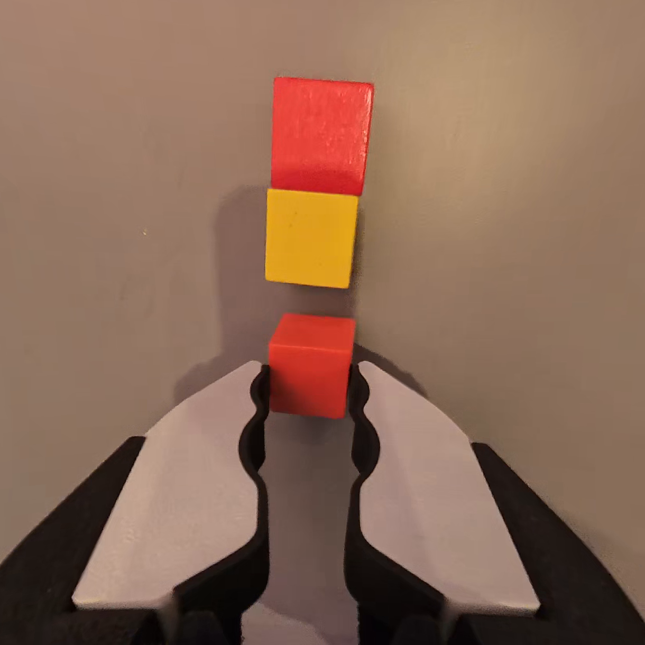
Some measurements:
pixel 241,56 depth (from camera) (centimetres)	14.0
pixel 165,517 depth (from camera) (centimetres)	7.0
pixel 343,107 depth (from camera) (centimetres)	11.8
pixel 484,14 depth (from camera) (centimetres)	13.2
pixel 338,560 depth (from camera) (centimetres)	18.9
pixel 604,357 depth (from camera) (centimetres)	15.3
